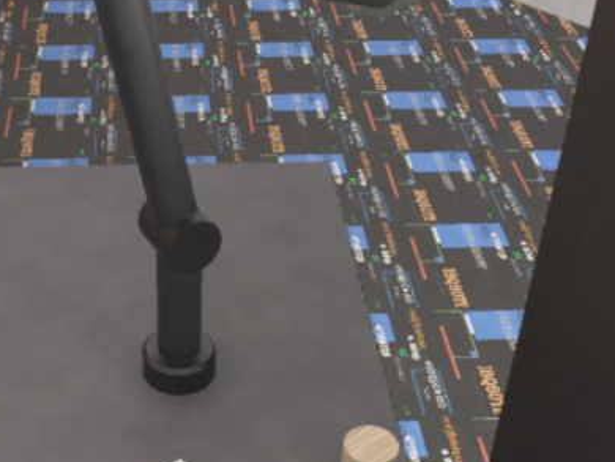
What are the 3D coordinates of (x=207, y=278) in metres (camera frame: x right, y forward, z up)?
(-0.112, 1.290, -0.053)

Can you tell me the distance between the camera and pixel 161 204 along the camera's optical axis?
100.9 cm

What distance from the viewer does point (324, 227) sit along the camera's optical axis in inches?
54.61

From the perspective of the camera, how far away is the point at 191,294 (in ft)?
3.538

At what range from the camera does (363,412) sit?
44.56 inches

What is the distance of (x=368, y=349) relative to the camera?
3.970 ft

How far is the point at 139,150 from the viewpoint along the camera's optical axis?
975 mm

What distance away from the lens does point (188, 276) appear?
3.492 feet

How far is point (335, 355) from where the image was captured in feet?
3.930

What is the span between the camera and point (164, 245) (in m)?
1.025
